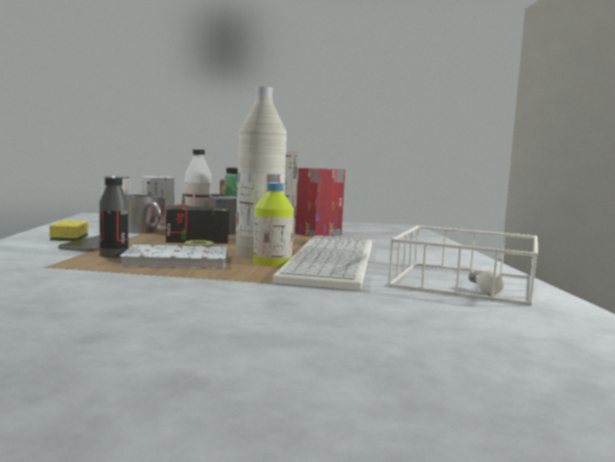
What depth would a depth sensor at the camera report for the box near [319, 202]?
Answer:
131.5 centimetres
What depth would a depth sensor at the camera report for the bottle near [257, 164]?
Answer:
99.6 centimetres
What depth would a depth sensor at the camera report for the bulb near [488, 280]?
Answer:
81.4 centimetres
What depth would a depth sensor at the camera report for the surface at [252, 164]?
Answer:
99.8 centimetres
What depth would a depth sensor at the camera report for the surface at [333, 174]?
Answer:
133.5 centimetres
